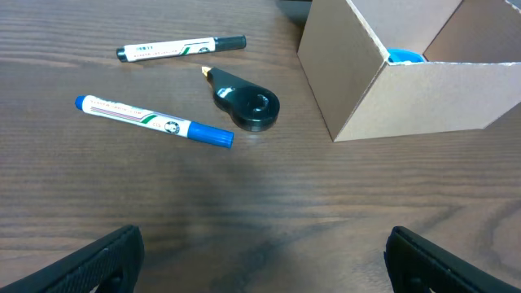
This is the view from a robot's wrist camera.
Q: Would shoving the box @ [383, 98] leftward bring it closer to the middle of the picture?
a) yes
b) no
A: a) yes
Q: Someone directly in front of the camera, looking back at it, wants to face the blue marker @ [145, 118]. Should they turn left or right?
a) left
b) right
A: b) right
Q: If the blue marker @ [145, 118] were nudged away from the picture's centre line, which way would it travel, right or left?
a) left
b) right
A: a) left
